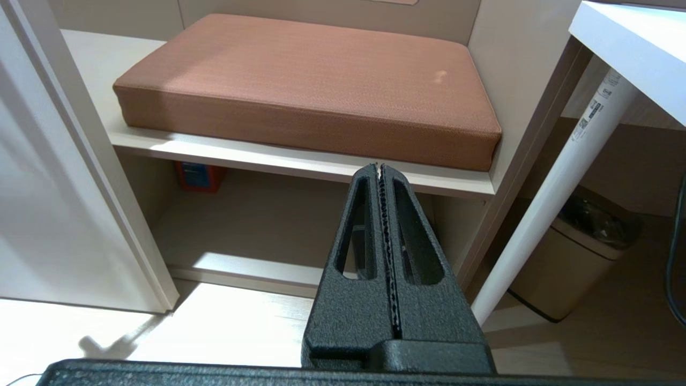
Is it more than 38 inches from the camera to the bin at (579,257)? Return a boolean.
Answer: False
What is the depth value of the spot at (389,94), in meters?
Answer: Seen from the camera, the spot at (389,94) lies at a depth of 0.631 meters.
